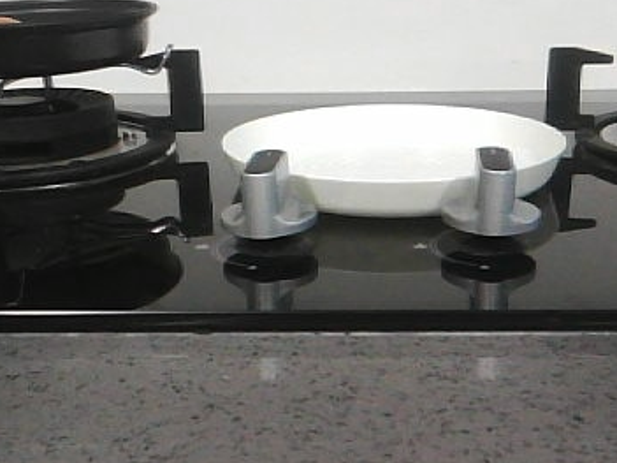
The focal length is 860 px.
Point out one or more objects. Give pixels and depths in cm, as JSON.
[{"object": "left black pan support", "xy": [146, 166], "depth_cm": 49.3}, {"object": "black glass cooktop", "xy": [199, 245], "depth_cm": 84.2}]
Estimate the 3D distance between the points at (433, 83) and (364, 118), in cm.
25.5
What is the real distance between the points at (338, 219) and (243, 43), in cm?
43.0
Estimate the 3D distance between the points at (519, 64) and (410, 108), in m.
0.266
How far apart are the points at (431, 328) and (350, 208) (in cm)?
10.7
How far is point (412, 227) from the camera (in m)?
0.400
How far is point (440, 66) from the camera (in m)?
0.774
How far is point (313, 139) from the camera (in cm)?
53.7
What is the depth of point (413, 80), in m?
0.780
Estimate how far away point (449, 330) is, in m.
0.309
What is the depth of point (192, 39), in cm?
77.4
